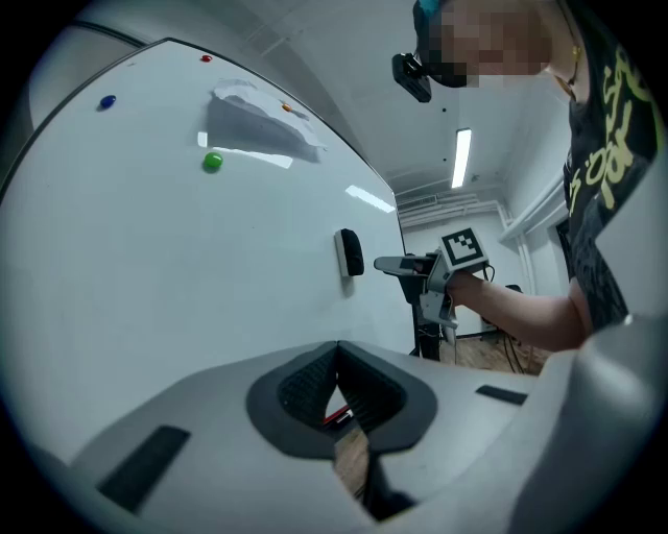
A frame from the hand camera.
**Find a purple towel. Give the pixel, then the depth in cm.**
This image doesn't seem to have a purple towel in it.

**Farther one, point x=409, y=349 or point x=305, y=131?**
Point x=409, y=349.

